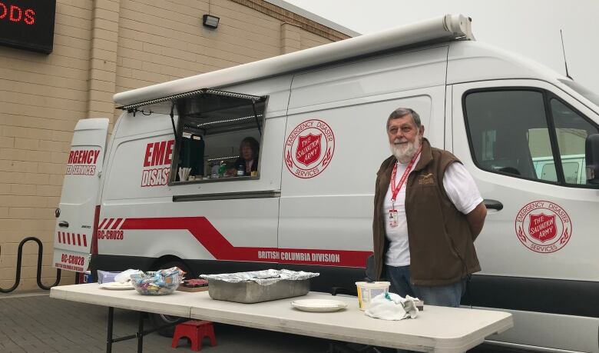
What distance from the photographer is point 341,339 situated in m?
2.04

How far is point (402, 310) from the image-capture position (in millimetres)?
2178

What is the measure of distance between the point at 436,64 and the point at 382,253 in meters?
1.65

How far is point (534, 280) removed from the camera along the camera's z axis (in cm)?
337

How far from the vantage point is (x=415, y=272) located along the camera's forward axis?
2.77m

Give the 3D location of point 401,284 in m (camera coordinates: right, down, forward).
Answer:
(0.57, 0.60, 2.97)

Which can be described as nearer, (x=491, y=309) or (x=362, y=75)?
(x=491, y=309)

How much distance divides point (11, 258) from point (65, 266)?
231cm

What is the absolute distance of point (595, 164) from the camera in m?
3.02

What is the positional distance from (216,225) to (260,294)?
7.80ft

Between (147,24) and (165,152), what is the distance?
5508 millimetres

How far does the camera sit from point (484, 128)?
3.71m

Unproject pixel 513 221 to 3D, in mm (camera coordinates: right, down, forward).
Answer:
(1396, 291, 3459)

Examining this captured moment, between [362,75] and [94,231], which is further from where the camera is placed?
[94,231]

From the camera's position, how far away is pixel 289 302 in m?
2.64

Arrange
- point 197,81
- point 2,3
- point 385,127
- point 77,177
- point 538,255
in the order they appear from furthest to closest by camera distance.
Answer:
point 2,3
point 77,177
point 197,81
point 385,127
point 538,255

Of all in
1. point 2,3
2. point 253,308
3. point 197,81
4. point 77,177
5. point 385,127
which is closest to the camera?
point 253,308

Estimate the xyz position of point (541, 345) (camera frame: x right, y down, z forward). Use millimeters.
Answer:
(1521, 1061, 3328)

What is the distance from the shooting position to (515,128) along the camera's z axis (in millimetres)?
3572

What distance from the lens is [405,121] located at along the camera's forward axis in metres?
2.92

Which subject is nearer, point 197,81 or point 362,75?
point 362,75

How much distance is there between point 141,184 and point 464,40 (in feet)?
11.7

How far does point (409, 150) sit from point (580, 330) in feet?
5.06
